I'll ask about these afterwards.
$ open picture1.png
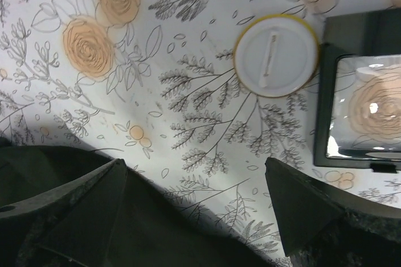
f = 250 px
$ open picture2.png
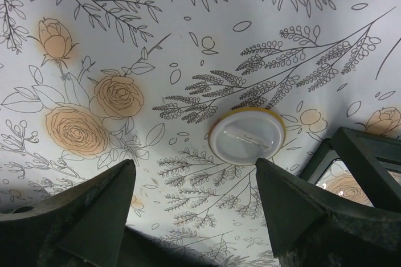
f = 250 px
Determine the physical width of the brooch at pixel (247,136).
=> 42 millimetres
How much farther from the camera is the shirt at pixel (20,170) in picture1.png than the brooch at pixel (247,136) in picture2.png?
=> 64 millimetres
